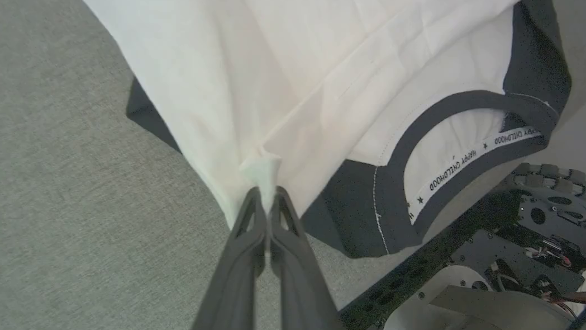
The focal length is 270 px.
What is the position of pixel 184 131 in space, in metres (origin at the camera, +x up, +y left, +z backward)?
(0.018, 0.058, -0.144)

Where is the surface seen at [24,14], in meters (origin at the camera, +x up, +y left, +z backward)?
(0.101, 0.180, -0.169)

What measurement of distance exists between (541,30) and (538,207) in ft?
0.931

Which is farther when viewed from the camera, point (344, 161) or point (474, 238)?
point (474, 238)

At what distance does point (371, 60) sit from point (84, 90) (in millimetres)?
180

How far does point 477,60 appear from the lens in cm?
21.6

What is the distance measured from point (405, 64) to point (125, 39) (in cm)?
17.7

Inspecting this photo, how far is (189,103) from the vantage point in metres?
0.148

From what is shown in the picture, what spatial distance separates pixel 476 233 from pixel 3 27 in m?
0.553

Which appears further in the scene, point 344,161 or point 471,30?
point 471,30

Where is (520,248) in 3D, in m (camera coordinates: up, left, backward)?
(-0.122, -0.332, -0.402)

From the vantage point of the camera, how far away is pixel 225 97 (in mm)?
149

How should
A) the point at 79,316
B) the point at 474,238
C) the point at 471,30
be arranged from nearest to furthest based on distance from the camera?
the point at 79,316, the point at 471,30, the point at 474,238

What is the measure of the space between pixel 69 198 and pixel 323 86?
0.530ft

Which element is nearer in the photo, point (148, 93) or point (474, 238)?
point (148, 93)

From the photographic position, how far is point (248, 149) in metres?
0.144

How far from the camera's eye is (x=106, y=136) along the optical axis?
0.513 ft

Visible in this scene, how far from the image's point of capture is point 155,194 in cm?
15.6

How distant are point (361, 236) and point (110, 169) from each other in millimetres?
158

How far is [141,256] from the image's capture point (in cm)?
15.0

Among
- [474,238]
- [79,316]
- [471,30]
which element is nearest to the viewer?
[79,316]

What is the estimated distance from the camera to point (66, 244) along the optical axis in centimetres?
14.3

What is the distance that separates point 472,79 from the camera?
0.212 meters
